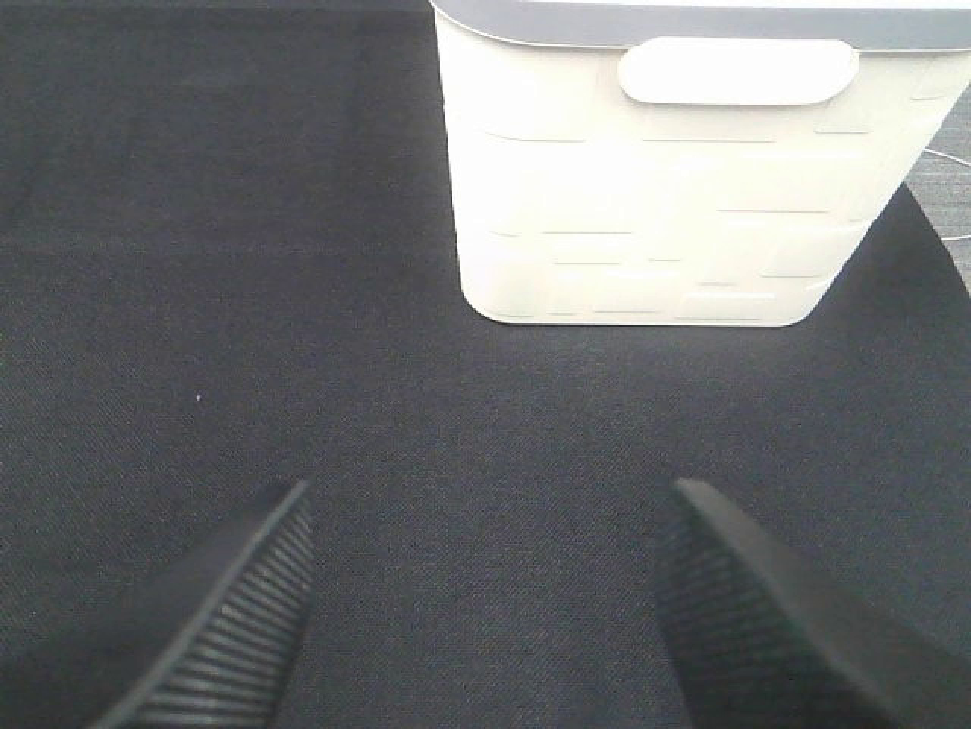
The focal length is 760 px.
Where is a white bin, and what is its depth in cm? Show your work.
Location: (683, 183)
Endpoints: (449, 163), (914, 163)
Apparent size = 914 - 449 = 465 px
True size ≈ 21.3 cm
Distance from the camera = focal length * true size / apparent size = 760 * 21.3 / 465 = 34.8 cm
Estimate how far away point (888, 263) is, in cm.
48.6
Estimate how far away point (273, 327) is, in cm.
44.5
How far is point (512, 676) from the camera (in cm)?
32.9
